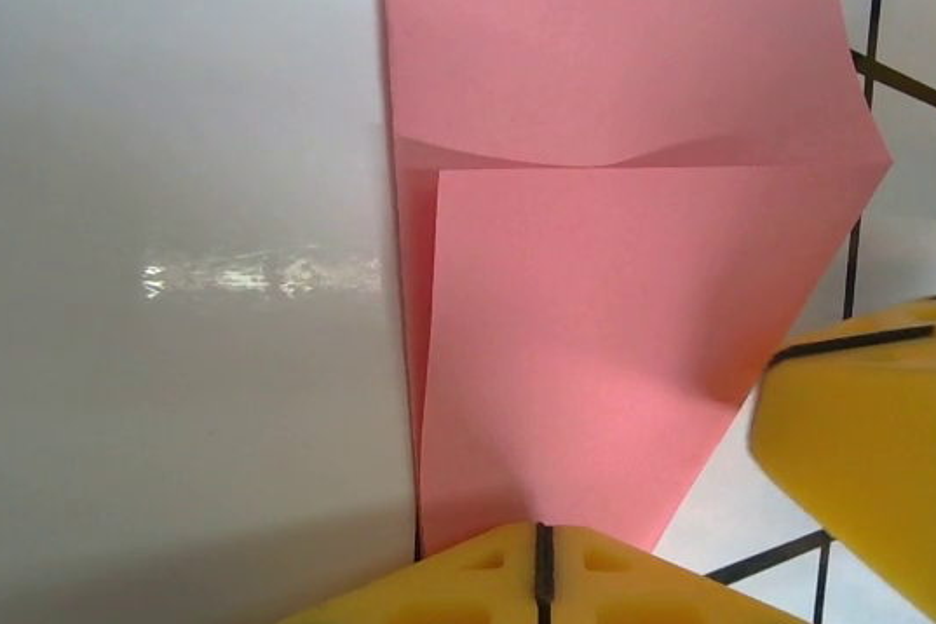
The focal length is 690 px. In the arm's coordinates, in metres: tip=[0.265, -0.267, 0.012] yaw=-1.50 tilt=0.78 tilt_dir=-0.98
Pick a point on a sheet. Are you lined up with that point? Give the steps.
Sheet: pixel (626, 337)
Going straight down, the gripper lands at: (530, 550)
Gap right in the image ≈ 0.017 m
Gap up in the image ≈ 0.028 m
Image right, in the arm's axes = (cos(yaw), sin(yaw)) = (cos(-1.50), sin(-1.50)) = (0.071, -0.997)
Image up, in the arm's axes = (-sin(yaw), cos(yaw)) = (0.997, 0.071)
Move = gap right × image right + gap up × image up = 0.017 × (0.071, -0.997) + 0.028 × (0.997, 0.071) = (0.029, -0.015) m
New position = tip + move = (0.265, -0.267) + (0.029, -0.015) = (0.294, -0.282) m
Length of the move = √(0.029² + (-0.015)²) = 0.033 m
Lined up (within 0.02 m)? 0.033 ≥ 0.02, so no
